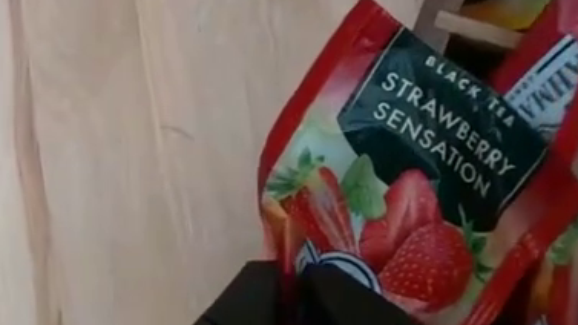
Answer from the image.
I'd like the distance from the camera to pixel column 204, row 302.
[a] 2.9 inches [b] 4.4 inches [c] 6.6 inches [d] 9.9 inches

c

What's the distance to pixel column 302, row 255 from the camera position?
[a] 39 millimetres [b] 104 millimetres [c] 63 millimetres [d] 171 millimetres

b

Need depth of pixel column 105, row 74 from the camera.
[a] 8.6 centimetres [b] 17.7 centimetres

b

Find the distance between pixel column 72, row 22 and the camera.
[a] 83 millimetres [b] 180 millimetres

b

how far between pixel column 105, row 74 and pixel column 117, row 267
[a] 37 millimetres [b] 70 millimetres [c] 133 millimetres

b

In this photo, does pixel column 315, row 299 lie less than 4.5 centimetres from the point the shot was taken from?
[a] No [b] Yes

a

